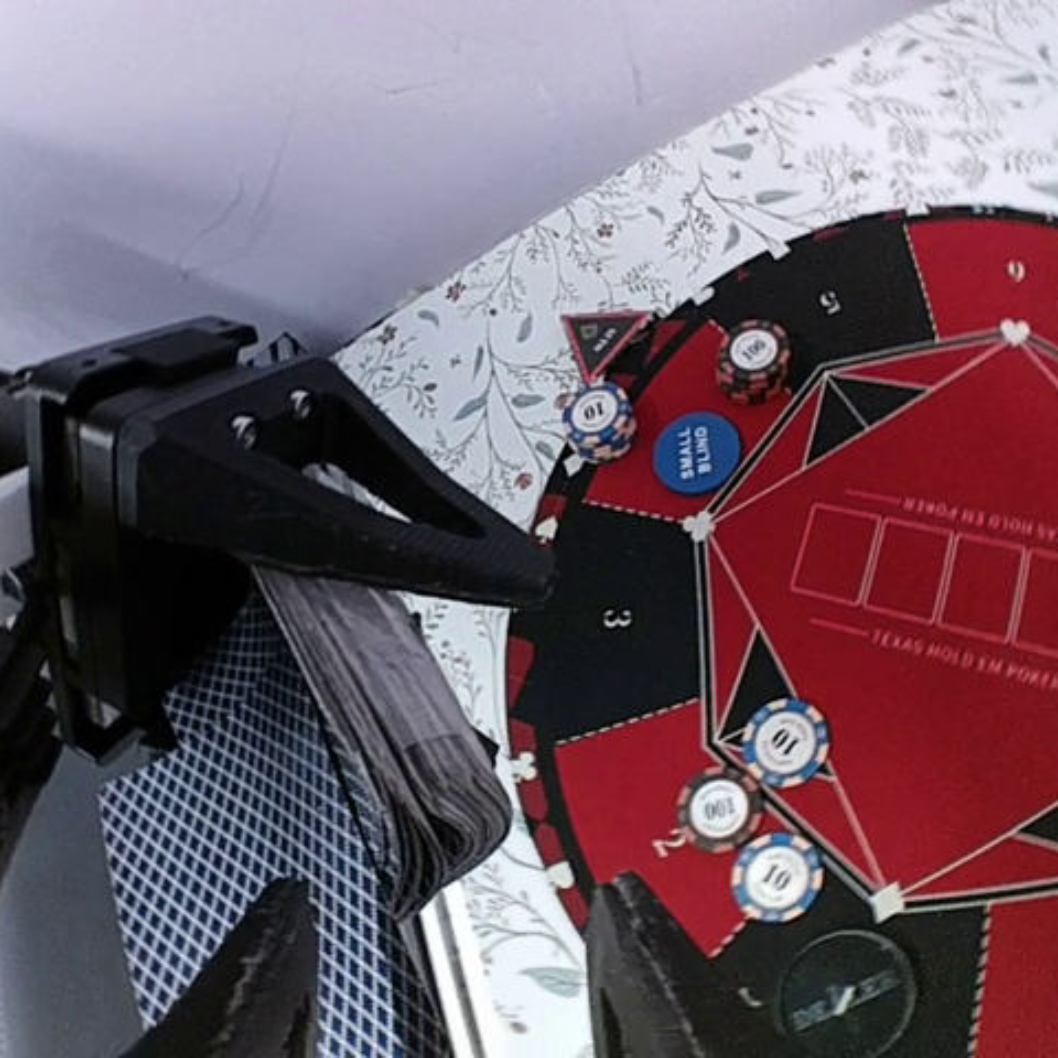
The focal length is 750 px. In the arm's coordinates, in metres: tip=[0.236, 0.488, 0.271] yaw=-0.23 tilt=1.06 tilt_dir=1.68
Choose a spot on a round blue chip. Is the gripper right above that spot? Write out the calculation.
Round blue chip: at (699, 446)
Where the gripper would land: (753, 890)
Error right in the image ≈ 0.012 m, ignoring height (the point only appears left of the landing spot because of the viewpoint)
Error up in the image ≈ 0.225 m
Image right, in the arm's axes = (cos(yaw), sin(yaw)) = (cos(-0.23), sin(-0.23)) = (0.974, -0.228)
Image up, in the arm's axes = (-sin(yaw), cos(yaw)) = (0.228, 0.974)
Move = error right × image right + error up × image up = 0.012 × (0.974, -0.228) + 0.225 × (0.228, 0.974) = (0.063, 0.216) m
New position = tip + move = (0.236, 0.488) + (0.063, 0.216) = (0.299, 0.704) m
Distance to move = √(0.063² + 0.216²) = 0.225 m
Lined up (within 0.02 m)? 0.225 ≥ 0.02, so no
